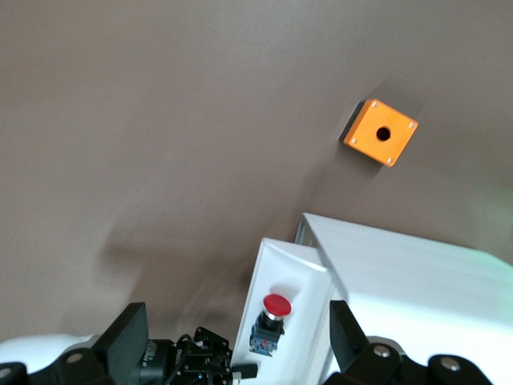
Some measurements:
Looking at the gripper, is the button off to its left or its right?
Looks like right.

Along the approach axis only, how far from the fingertips to the button?
About 8.4 inches.

In the gripper's own coordinates, how far up or down is the button from its approach axis?
It's 4.2 inches down.

